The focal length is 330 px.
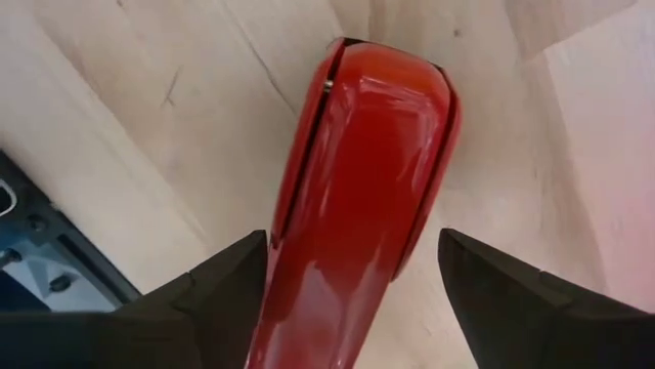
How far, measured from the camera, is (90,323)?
3.5 centimetres

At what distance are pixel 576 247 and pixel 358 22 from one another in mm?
123

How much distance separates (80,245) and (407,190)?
15.8cm

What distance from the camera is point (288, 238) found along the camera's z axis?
8.7 cm

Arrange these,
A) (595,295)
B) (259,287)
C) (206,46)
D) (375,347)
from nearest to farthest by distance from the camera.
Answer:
(595,295) → (259,287) → (206,46) → (375,347)

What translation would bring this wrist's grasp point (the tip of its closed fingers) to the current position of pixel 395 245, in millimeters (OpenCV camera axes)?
(7, -4, -25)

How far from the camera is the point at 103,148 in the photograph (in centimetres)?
13.4

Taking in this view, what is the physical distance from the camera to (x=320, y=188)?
0.261ft

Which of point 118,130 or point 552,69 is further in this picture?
point 118,130

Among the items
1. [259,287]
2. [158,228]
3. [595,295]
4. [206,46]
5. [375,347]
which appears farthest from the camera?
[375,347]

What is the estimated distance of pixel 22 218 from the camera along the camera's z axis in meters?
0.140

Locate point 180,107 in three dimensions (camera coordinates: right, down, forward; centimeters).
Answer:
(-5.4, -3.0, 12.4)

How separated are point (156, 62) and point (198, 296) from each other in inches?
3.66

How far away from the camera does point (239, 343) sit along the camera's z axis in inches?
3.17

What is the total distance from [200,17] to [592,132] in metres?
0.139

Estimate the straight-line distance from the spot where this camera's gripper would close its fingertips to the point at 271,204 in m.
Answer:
0.044

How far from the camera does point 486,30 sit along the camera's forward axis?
0.103 meters

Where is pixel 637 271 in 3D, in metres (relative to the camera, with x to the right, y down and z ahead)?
(0.129, 0.035, 0.136)

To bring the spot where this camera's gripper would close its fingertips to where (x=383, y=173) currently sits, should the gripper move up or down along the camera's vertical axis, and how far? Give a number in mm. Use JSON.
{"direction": "up", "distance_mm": 22}

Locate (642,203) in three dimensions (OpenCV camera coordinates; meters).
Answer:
(0.118, 0.006, 0.122)

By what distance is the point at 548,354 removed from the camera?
0.062 metres

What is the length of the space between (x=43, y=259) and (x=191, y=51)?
127 mm

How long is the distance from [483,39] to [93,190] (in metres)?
0.163

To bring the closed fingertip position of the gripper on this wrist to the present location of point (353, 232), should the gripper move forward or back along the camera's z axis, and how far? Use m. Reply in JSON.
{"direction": "back", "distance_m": 0.027}

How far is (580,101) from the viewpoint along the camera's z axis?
0.358 feet

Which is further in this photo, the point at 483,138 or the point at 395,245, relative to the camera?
the point at 483,138

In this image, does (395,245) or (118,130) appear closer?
(395,245)
